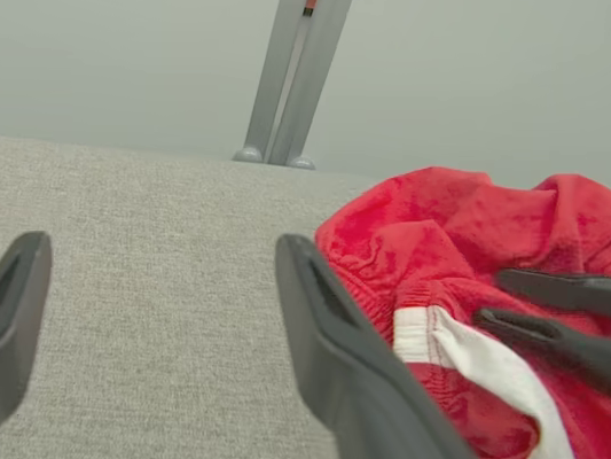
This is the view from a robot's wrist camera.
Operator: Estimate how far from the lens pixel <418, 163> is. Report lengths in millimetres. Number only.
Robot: 812
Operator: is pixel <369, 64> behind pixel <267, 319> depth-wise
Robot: yes
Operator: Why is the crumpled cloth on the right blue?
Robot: It's red, not blue.
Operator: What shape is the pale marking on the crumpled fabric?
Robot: A long, curving stripe
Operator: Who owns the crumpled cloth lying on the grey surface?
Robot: I can't tell who owns it from the photo.
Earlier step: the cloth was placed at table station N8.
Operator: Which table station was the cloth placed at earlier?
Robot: It was placed at table station N8.
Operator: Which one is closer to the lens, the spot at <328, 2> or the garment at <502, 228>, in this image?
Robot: garment
